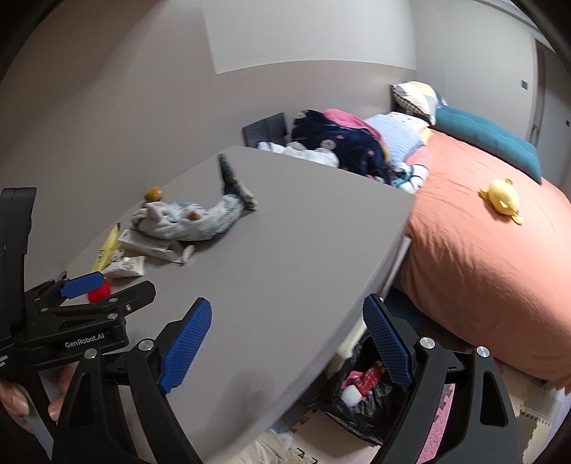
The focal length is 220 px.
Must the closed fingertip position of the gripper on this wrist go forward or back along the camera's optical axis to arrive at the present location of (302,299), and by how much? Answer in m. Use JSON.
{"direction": "forward", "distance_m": 0.093}

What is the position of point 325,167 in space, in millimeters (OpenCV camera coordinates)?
(74, -144, 405)

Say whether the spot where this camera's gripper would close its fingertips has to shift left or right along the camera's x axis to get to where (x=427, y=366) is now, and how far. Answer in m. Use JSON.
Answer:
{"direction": "right", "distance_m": 0.048}

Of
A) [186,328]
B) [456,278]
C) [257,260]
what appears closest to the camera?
[186,328]

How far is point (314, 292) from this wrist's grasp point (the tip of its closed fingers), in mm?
101

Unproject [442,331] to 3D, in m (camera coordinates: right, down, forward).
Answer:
(0.723, 0.422, 0.768)

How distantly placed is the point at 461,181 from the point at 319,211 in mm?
960

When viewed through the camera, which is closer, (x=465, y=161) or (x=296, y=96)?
(x=296, y=96)

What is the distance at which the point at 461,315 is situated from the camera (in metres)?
0.623

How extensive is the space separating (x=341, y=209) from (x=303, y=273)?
123 millimetres

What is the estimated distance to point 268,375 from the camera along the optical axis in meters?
0.170

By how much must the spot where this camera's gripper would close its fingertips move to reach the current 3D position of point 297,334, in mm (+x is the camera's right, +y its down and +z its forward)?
(8, 52, 66)

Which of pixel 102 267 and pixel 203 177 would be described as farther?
pixel 203 177

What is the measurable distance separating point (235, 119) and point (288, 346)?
1.883 ft

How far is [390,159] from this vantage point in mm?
686

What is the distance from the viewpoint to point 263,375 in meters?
0.170

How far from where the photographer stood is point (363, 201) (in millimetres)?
318

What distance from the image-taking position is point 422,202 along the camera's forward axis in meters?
0.701

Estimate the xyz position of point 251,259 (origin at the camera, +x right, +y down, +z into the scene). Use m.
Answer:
(-0.044, 0.023, 0.268)

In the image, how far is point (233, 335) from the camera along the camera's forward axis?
20.1cm

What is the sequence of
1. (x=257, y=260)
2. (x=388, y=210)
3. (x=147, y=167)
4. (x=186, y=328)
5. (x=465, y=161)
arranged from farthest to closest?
(x=465, y=161) > (x=147, y=167) > (x=388, y=210) > (x=257, y=260) > (x=186, y=328)

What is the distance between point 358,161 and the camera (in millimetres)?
514

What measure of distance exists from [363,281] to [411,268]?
61.7cm

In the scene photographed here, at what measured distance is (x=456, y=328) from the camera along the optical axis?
67.2 cm

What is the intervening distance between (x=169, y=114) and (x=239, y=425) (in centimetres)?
56.7

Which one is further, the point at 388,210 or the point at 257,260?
the point at 388,210

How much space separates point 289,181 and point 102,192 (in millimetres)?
413
